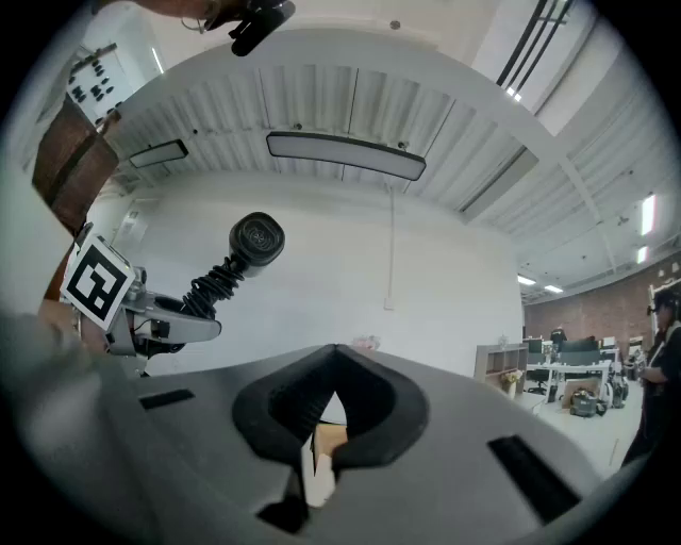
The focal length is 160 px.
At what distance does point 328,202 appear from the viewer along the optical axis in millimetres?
1573

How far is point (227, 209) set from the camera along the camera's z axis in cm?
146.0

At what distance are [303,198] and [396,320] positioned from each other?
1.467 meters

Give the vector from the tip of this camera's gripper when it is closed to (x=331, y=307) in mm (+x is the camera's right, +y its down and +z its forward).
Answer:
(-57, 250, 1145)

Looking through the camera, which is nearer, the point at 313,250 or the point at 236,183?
the point at 313,250

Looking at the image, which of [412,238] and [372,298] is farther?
[412,238]

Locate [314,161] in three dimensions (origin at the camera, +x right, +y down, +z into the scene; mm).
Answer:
(-265, -1140, 1511)

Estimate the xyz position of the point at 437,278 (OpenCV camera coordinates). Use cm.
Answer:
(95.4, 9.2, 142.0)

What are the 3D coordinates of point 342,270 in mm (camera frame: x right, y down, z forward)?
(22, 17, 1355)

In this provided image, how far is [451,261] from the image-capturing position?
150.0 centimetres

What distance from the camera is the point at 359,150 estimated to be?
3.249 ft

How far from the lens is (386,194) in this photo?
169.5 centimetres

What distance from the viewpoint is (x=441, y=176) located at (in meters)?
1.385

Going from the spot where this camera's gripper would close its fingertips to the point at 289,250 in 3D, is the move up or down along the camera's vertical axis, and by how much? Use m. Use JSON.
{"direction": "up", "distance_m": 0.213}

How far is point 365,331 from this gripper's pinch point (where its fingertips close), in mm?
1211

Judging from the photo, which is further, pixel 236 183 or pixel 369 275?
pixel 236 183

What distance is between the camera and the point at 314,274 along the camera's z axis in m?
1.324

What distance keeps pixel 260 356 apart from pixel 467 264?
219.8cm

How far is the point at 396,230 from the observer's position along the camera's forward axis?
5.060 feet

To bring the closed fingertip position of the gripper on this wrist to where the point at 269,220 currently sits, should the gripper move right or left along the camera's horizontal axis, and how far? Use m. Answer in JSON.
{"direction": "left", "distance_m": 0.087}

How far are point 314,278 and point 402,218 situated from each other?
1.107m

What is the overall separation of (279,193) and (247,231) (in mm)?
1663

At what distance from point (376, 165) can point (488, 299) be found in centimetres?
182.7

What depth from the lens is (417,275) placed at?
141.0cm

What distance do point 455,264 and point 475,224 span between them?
2.469ft
